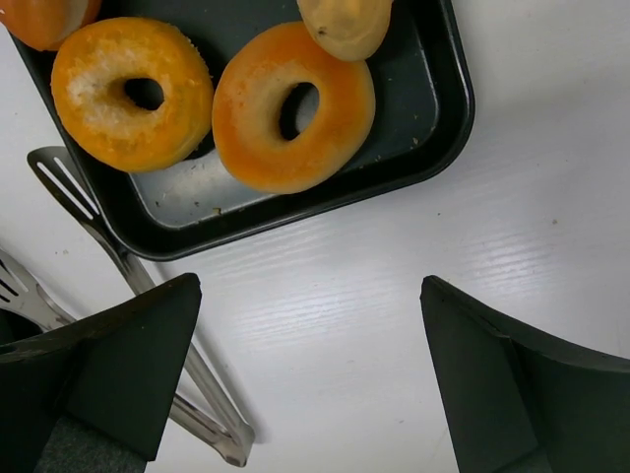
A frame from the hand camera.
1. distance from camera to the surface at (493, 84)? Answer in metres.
0.215 metres.
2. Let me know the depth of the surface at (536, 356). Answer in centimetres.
7.2 centimetres.
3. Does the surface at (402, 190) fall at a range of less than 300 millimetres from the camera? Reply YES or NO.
YES.
